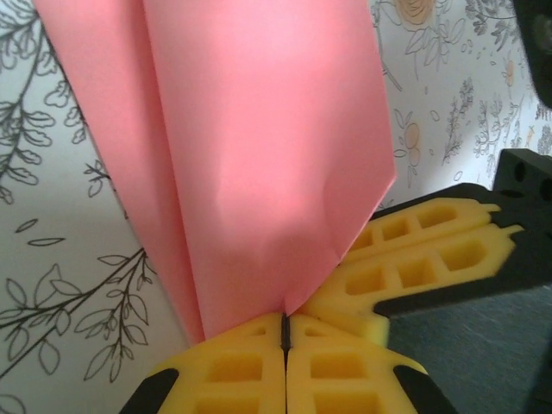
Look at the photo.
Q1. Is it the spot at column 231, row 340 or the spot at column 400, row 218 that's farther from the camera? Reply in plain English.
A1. For the spot at column 231, row 340 versus the spot at column 400, row 218, the deeper object is the spot at column 400, row 218.

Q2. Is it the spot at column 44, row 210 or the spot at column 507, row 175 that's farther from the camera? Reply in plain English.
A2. For the spot at column 44, row 210 versus the spot at column 507, row 175, the deeper object is the spot at column 507, row 175.

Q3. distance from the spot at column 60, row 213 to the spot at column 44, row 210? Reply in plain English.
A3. The Euclidean distance from the spot at column 60, row 213 to the spot at column 44, row 210 measures 0.3 cm.

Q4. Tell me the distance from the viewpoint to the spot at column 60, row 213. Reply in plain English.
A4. The spot at column 60, row 213 is at a depth of 6.6 cm.

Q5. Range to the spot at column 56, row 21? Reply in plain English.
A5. The spot at column 56, row 21 has a depth from the camera of 6.1 cm.

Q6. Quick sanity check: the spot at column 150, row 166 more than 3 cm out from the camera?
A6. yep

